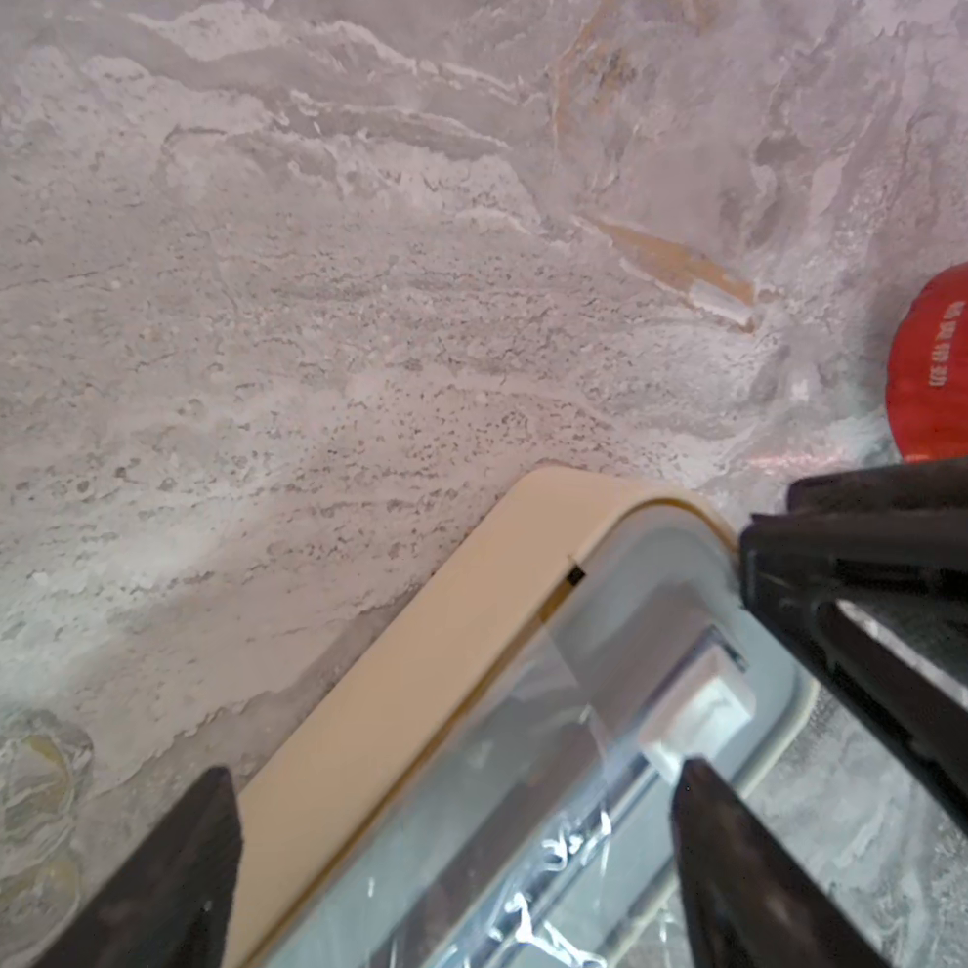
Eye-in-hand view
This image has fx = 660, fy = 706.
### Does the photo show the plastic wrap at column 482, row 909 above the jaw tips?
No.

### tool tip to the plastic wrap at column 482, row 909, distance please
Something like 2.4 cm.

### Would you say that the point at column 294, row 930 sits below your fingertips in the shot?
Yes.

